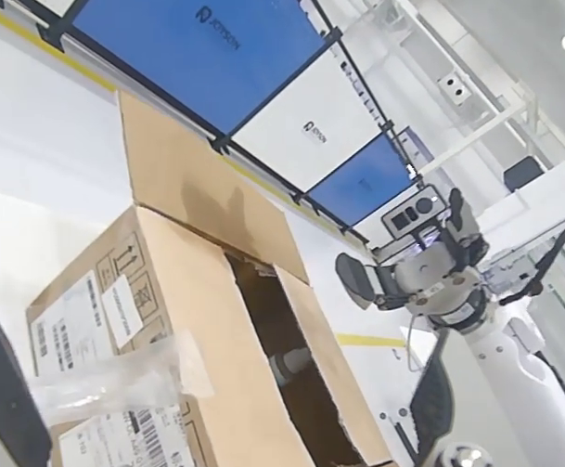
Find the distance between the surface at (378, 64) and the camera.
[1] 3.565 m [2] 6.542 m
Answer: 2
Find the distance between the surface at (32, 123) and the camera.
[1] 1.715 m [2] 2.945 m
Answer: 1
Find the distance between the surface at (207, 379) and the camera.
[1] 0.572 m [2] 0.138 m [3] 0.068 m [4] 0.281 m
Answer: 4
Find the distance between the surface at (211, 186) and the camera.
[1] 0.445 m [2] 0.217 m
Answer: 1
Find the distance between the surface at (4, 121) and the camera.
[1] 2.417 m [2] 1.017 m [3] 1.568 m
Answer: 3
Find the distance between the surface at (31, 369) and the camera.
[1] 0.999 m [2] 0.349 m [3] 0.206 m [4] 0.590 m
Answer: 2
